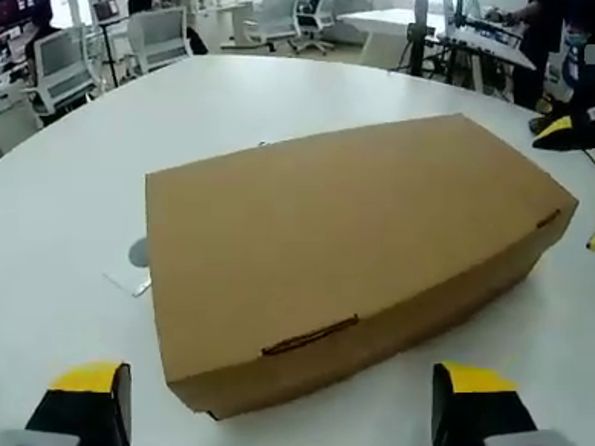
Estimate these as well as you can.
Query: am i right that the spot at column 161, row 254 is further from camera than the spot at column 40, row 5
Result: No.
Query: What's the additional depth of the spot at column 66, row 187 compared with the spot at column 309, row 397?
Result: 7.3 in, approximately.
Query: How far is the spot at column 326, row 17 from me, looking through this camera?
Result: 132.9 in.
Query: how about the spot at column 410, row 66, is it farther than 79 in from the camera
Result: No.
Query: Does the gap between the lens and the spot at column 459, row 350 exceed 11 in?
Result: No.
Query: Measure the spot at column 309, row 397 to the spot at column 459, row 350, straight line.
Result: Around 4.4 in.
